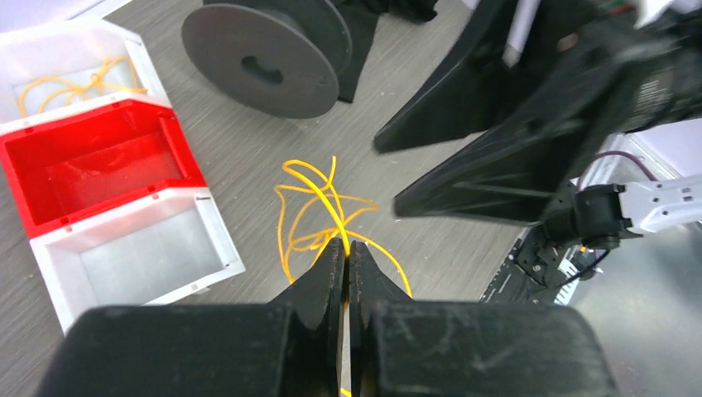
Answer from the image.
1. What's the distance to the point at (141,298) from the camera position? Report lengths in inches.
17.3 in
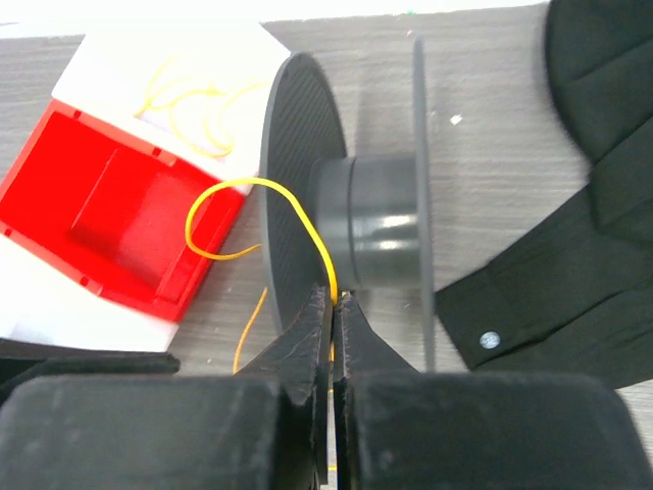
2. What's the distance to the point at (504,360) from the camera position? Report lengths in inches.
12.6 in
